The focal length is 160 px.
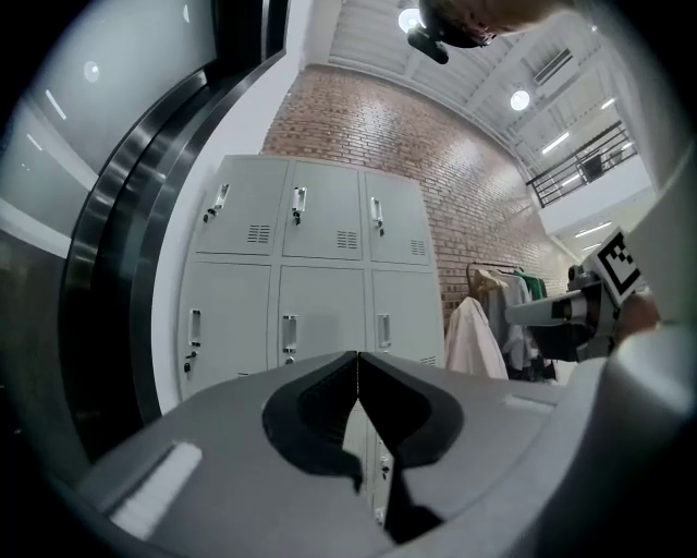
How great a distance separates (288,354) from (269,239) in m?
0.34

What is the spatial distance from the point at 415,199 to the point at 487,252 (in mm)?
1277

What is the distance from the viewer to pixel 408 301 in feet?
1.75

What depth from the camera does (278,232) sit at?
1.551ft

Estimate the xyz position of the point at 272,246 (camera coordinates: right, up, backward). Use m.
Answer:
(-0.235, 0.085, -0.459)

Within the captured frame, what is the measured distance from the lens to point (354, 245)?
1.741ft

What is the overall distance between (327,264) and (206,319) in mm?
387

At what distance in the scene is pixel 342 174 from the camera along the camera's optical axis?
58.9 cm

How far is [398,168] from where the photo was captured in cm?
131.4

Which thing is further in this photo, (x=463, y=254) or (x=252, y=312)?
(x=463, y=254)

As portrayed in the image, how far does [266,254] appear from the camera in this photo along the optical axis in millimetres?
449

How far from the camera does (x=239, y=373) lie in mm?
360

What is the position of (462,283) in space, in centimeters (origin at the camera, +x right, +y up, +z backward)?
(89.8, -7.0, -118.7)

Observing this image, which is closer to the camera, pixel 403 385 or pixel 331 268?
pixel 403 385

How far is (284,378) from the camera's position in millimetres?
69

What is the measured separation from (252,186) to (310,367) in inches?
24.63

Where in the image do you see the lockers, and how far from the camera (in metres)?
(317,274), 0.477 metres

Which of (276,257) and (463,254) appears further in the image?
(463,254)
